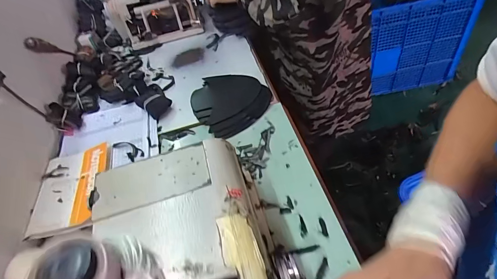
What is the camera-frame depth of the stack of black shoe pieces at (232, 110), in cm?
79.1
